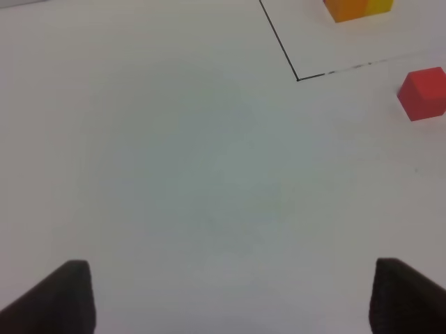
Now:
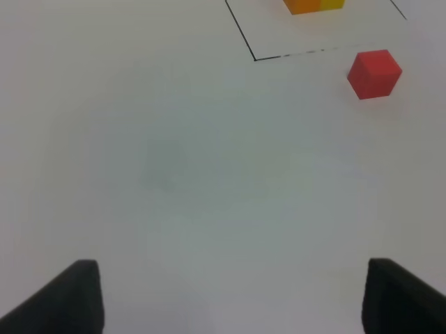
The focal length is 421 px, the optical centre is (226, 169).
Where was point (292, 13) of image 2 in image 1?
[335, 21]
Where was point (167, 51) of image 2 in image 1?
[207, 75]
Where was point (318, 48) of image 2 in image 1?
[364, 61]
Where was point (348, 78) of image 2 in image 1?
[398, 96]
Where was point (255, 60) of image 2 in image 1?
[298, 80]
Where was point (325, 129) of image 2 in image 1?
[373, 157]
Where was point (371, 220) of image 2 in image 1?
[423, 261]
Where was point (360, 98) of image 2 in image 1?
[411, 120]
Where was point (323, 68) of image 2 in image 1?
[371, 85]
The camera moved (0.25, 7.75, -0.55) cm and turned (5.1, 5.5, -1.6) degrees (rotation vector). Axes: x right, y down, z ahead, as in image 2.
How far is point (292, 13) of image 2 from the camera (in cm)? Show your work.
In image 1: (335, 21)
Lens distortion: small
With the camera's turn undone = (335, 21) rotated by (-5.1, -5.5, 1.6) degrees = (294, 67)
Shift in y = 67 − 13 = 54 px
Pixels from centre = 67 − 169 = -102 px
Depth = (focal length × move down − pixels from centre × move ahead) ÷ shift = (421 × 7.75 − (-102) × (-0.55)) ÷ 54 = (3262.75 − 56.1) ÷ 54 = 3206.65 ÷ 54 = 59.4 cm
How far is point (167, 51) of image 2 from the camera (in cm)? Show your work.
In image 1: (207, 75)
Lens distortion: small
With the camera's turn undone = (207, 75) rotated by (-5.1, -5.5, 1.6) degrees = (169, 112)
Shift in y = 112 − 51 = 61 px
Pixels from centre = 112 − 169 = -57 px
Depth = (focal length × move down − pixels from centre × move ahead) ÷ shift = (421 × 7.75 − (-57) × (-0.55)) ÷ 61 = (3262.75 − 31.35) ÷ 61 = 3231.4 ÷ 61 = 53.0 cm
